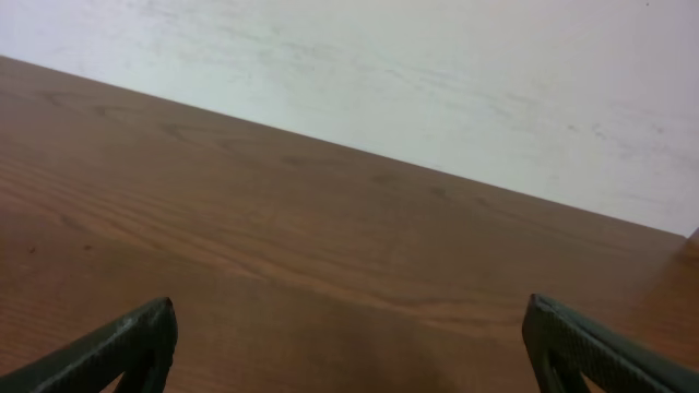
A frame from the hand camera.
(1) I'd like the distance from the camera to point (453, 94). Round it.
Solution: Approximately 54 centimeters
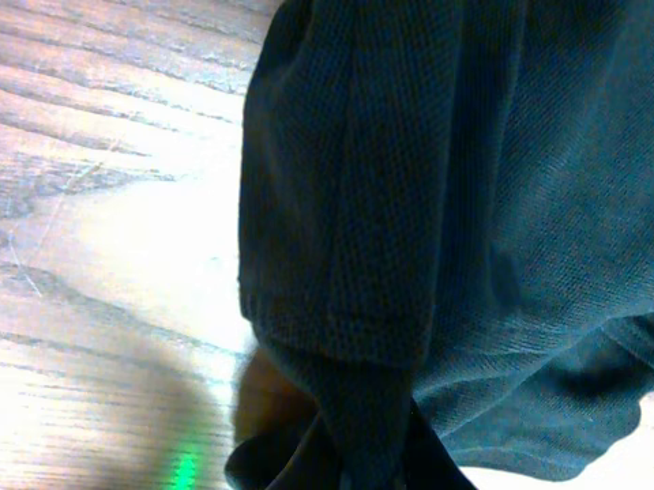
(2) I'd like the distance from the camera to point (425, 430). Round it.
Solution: Approximately 7 centimeters
